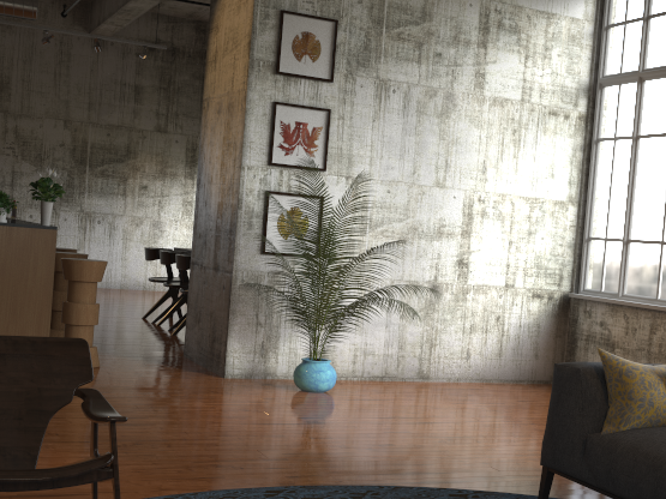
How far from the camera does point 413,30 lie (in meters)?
10.3

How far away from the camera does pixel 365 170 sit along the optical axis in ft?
33.4

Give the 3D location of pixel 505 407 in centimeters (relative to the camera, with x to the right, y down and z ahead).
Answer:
(152, 139, 922)

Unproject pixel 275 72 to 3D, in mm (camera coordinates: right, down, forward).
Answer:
(-516, -1608, 9809)

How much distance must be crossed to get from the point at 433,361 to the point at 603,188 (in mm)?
2523

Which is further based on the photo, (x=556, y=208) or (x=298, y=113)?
(x=556, y=208)

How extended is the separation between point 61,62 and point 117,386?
40.8 feet

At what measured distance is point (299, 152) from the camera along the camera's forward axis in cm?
991

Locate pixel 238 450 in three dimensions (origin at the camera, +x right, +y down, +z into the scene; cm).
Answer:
(-59, 125, 667)

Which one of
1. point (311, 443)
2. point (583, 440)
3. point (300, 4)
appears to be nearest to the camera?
point (583, 440)

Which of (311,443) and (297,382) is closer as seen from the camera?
(311,443)

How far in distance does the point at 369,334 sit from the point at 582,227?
2.65m

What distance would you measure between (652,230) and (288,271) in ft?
11.7

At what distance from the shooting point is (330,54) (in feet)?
32.7

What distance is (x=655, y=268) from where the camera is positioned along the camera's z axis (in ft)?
32.7

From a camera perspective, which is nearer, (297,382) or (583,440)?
(583,440)

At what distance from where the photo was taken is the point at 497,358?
10820mm

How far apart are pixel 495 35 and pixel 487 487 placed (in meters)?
5.81

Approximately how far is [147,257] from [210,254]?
435 centimetres

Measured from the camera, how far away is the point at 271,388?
938cm

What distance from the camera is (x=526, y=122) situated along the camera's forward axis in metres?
10.8

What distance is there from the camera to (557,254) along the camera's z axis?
11032 mm

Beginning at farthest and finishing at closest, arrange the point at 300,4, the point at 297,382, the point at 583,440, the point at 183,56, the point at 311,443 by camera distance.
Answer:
the point at 183,56 → the point at 300,4 → the point at 297,382 → the point at 311,443 → the point at 583,440
